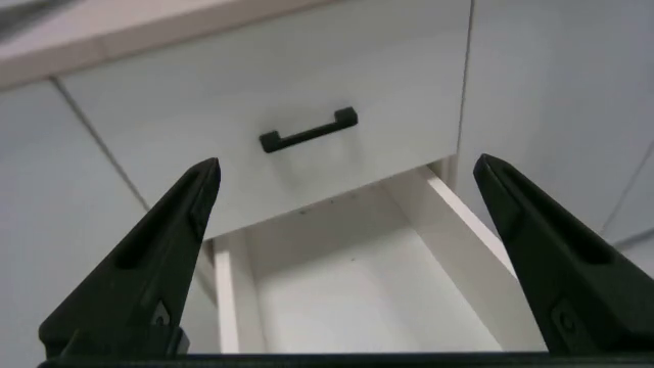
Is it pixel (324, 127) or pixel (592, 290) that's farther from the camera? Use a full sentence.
Of the two, pixel (324, 127) and pixel (592, 290), the farther is pixel (324, 127).
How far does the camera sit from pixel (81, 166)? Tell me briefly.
The photo places pixel (81, 166) at a depth of 0.309 m.
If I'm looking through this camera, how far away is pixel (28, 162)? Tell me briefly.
Measured from the camera, pixel (28, 162) is 0.292 m away.
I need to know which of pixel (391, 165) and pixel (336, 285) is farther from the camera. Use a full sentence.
Out of pixel (391, 165) and pixel (336, 285), the one further from the camera is pixel (336, 285).
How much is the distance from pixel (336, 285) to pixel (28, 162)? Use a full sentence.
Measured point to point, pixel (336, 285) and pixel (28, 162) are 0.405 m apart.
